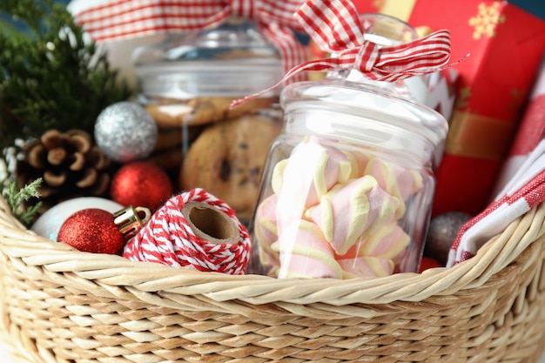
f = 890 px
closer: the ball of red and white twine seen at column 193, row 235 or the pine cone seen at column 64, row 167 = ball of red and white twine
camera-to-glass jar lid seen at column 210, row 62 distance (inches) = 23.1
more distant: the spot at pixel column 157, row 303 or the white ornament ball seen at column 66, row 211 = white ornament ball seen at column 66, row 211
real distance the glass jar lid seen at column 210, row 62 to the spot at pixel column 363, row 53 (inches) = 5.7
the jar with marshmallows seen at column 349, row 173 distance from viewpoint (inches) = 18.1
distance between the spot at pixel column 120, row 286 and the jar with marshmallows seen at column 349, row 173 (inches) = 5.2
